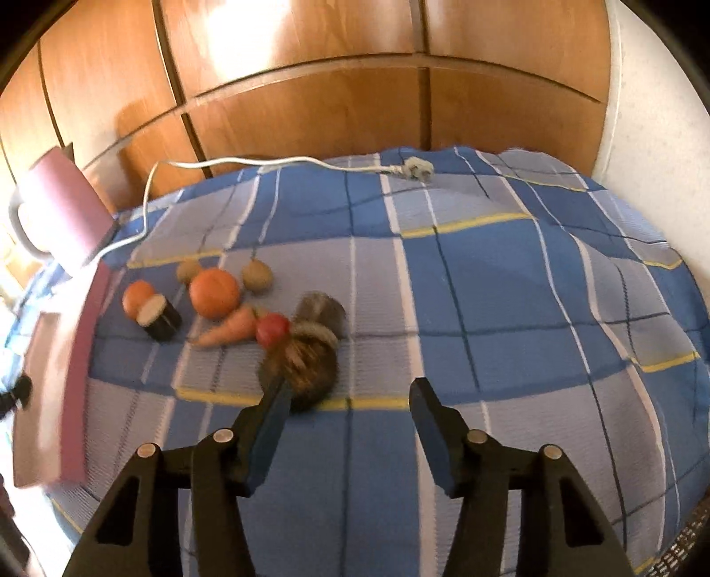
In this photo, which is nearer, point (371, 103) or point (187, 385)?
point (187, 385)

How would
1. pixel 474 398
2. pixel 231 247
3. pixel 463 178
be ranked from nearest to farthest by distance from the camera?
pixel 474 398
pixel 231 247
pixel 463 178

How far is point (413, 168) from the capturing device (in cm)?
28.5

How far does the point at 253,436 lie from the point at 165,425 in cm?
13.2

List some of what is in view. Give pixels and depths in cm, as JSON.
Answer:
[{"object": "blurred dark lumpy fruit", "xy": [306, 368], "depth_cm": 14.2}]

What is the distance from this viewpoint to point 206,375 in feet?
0.56

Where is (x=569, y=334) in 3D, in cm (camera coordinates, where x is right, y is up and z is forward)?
(16.6, -1.8, 15.6)

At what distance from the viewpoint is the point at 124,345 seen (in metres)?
0.19

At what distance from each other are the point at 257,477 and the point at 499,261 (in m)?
0.22

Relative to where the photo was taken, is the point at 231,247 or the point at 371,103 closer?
the point at 231,247

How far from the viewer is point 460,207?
222mm

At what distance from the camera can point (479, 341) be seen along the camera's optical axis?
165mm

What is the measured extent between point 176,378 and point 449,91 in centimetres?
48.9

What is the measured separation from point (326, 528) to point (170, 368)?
161 mm

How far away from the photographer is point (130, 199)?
0.42 meters

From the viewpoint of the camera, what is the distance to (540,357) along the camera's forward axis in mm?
150

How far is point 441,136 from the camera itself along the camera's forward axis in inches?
14.00

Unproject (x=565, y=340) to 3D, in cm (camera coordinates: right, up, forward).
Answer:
(15.9, -2.2, 15.3)
